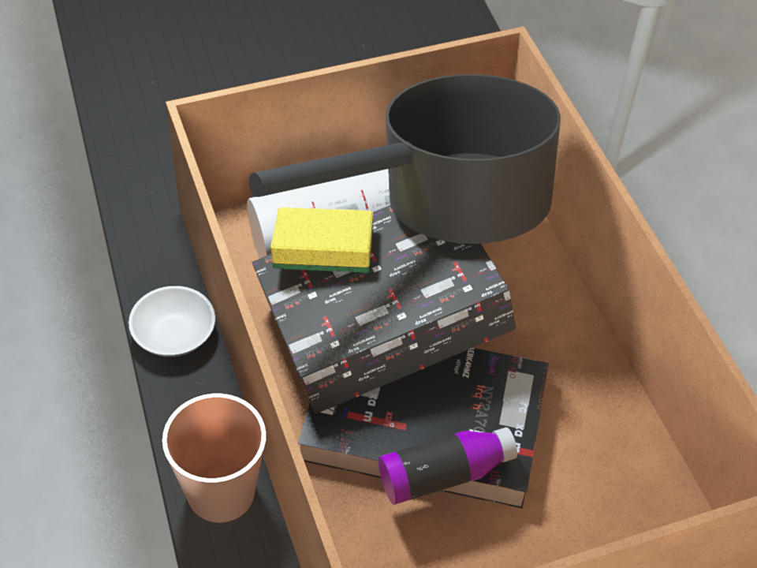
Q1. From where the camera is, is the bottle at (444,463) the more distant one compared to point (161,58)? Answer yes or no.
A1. No

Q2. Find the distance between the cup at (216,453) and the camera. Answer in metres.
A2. From the viewpoint of this photo, the cup at (216,453) is 1.2 m away.

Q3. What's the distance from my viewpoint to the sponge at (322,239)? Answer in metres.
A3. In camera coordinates, the sponge at (322,239) has a depth of 1.2 m.

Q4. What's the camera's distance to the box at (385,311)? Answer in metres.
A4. The photo places the box at (385,311) at a depth of 1.2 m.

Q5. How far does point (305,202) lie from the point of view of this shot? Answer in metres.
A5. The camera's distance to point (305,202) comes out to 1.3 m.

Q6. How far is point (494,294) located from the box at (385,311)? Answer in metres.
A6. Between point (494,294) and the box at (385,311), the distance is 0.1 m.

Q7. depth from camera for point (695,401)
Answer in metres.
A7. Point (695,401) lies at roughly 1.2 m from the camera.

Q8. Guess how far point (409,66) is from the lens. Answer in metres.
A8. The photo places point (409,66) at a depth of 1.4 m.

